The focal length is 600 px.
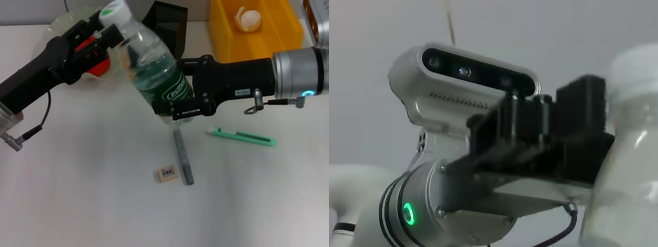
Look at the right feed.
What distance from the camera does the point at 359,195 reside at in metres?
0.415

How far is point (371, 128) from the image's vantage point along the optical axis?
0.759m

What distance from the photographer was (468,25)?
29.24 inches

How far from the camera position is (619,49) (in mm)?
758

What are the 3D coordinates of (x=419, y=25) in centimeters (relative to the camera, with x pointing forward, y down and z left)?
(74.0, -11.7, 8.8)

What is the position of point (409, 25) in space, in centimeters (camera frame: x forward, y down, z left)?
(73.9, -11.6, 10.0)

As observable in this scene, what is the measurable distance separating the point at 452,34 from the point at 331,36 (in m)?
0.141

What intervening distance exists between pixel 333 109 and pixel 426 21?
0.155 metres

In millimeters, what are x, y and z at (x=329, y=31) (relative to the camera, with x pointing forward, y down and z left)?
(734, -107, 191)

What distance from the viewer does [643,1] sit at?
750mm

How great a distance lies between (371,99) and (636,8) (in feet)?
1.128

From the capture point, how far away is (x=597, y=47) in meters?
0.756

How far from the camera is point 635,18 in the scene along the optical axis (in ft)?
2.471

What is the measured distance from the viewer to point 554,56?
29.72 inches

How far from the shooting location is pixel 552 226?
0.794 m

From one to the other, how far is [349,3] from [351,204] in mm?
376
